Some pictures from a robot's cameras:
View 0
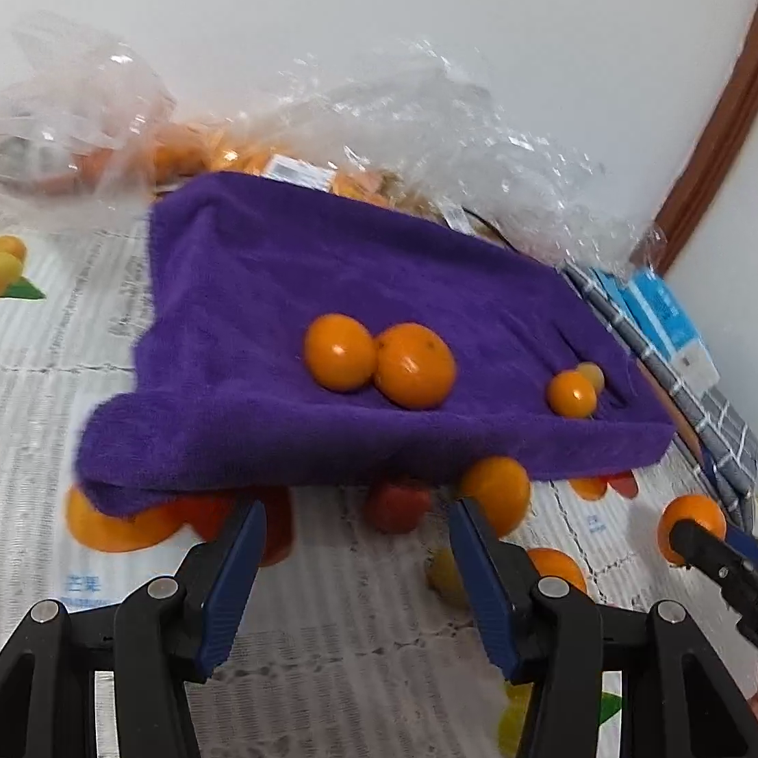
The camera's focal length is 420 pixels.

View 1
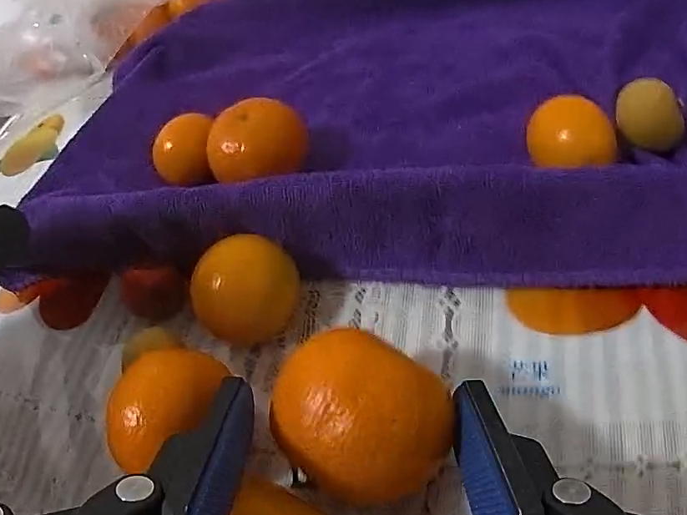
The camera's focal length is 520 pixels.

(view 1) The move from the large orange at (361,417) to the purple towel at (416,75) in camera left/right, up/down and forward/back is 3.1 cm right, 12.5 cm up and 14.3 cm forward.
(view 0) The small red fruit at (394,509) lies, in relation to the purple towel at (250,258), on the right side of it in the image.
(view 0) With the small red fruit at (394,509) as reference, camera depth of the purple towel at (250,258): farther.
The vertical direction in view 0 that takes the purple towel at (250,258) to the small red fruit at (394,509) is down.
